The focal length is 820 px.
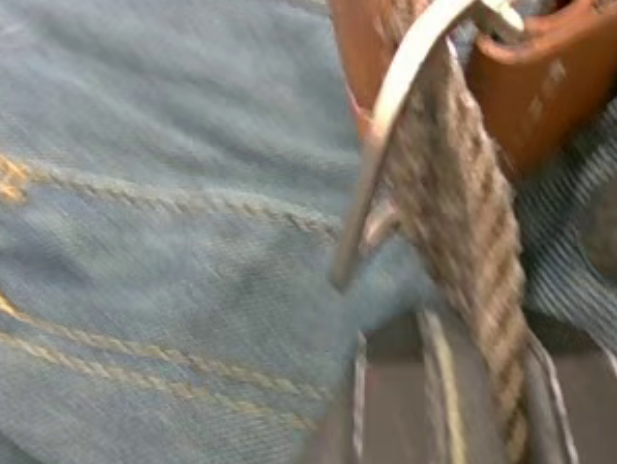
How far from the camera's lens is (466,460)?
0.062 metres

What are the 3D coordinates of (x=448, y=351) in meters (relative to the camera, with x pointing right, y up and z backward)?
(0.013, -0.011, -0.072)

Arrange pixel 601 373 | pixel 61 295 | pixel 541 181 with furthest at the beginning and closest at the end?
pixel 61 295, pixel 541 181, pixel 601 373

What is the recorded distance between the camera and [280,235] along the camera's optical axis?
14.0cm

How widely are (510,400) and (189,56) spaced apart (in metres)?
0.130

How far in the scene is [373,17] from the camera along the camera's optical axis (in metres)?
0.093

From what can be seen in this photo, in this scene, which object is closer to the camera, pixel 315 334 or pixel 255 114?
pixel 315 334

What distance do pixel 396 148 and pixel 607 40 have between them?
1.10 inches

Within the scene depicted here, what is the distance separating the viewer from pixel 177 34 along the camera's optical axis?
0.186 metres

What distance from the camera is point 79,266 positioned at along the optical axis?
14.4 centimetres

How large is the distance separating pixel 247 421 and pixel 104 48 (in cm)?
10.3

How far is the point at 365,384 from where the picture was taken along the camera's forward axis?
70 millimetres

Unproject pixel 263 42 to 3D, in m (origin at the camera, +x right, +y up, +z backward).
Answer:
(-0.009, 0.040, -0.180)

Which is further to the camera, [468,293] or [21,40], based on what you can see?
[21,40]

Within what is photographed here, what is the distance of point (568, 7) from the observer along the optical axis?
3.62 inches

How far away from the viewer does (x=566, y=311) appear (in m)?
0.095

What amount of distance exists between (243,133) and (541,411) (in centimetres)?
10.8

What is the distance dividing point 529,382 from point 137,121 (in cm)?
12.0

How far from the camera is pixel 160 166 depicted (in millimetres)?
161

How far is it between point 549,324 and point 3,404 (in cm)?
8.8

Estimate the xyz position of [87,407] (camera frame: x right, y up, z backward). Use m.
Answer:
(-0.032, -0.026, -0.123)

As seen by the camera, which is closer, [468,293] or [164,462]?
[468,293]

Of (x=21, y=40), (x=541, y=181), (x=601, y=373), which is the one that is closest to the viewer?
(x=601, y=373)
